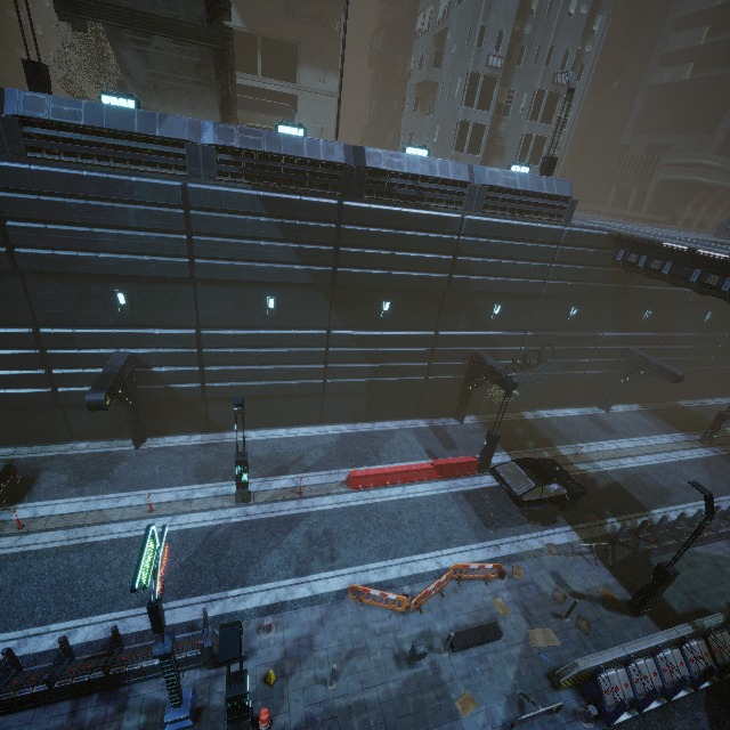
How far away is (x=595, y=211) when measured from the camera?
46656 millimetres

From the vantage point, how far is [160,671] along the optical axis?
33.3 feet

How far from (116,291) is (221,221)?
17.1 feet

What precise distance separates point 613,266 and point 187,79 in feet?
80.9

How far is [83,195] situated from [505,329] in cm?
2052

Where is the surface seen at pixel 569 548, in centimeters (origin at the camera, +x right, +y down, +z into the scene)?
(886, 792, 1580)

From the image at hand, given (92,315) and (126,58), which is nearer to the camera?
(92,315)

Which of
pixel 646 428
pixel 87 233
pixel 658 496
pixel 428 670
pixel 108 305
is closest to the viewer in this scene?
pixel 428 670

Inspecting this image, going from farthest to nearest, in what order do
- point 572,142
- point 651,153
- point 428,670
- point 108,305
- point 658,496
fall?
point 572,142
point 651,153
point 658,496
point 108,305
point 428,670

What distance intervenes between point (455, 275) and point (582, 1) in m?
25.8

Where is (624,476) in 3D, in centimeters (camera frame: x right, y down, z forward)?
(1457, 625, 2050)

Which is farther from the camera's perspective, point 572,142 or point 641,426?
point 572,142

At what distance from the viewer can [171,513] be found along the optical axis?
14.8 meters

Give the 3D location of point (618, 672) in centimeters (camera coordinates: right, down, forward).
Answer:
(776, 940, 1116)

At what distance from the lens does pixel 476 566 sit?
13.5 metres

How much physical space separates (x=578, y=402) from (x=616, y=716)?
64.6 feet

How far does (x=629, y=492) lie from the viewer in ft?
63.6

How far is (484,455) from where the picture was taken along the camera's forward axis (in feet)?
61.5

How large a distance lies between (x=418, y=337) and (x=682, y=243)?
41.4 feet

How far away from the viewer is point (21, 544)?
13.0m

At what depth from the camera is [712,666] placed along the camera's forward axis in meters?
11.1

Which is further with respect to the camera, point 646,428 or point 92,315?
point 646,428

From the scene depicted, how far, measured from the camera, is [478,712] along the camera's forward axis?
10453 mm
